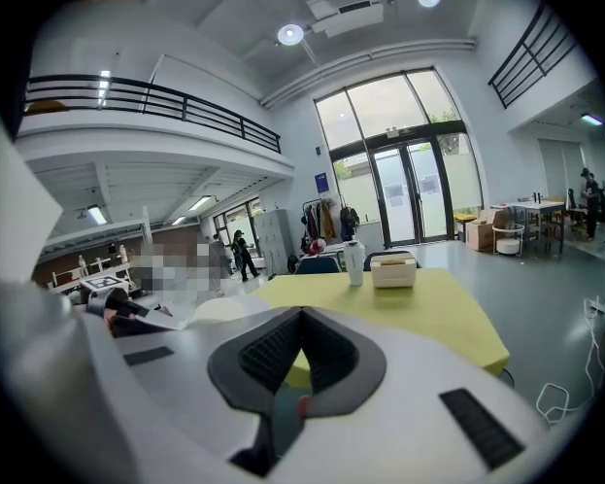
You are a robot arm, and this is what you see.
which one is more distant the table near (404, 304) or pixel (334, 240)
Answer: pixel (334, 240)
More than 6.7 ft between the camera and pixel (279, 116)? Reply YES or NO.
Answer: YES
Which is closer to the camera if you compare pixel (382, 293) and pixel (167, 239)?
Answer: pixel (382, 293)
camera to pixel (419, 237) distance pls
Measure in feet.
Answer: 9.8 ft
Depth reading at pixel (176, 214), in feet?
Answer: 14.2 ft
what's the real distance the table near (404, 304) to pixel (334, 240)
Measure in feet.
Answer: 9.8 ft
